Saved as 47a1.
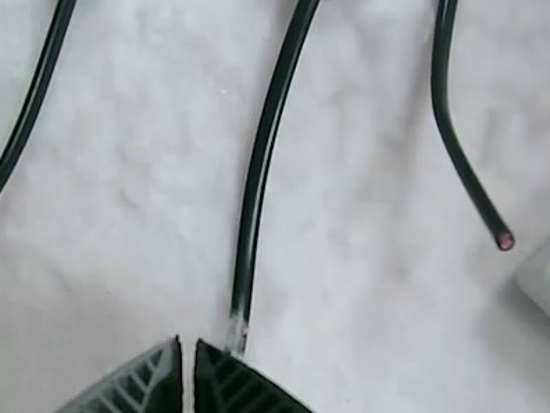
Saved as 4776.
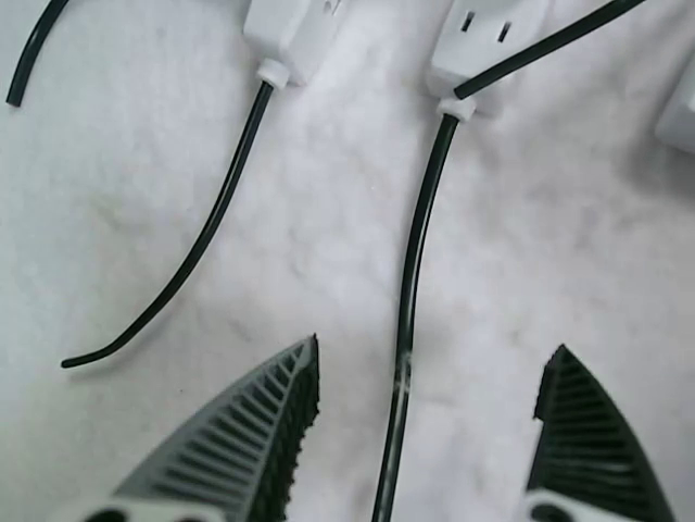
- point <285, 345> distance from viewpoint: 15.9 centimetres.
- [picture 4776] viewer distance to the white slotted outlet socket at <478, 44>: 14.1 centimetres.
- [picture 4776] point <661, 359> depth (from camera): 13.9 centimetres.
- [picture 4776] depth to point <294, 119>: 16.6 centimetres.
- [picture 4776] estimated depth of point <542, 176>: 14.9 centimetres.
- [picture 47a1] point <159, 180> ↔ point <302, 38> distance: 4.9 centimetres.
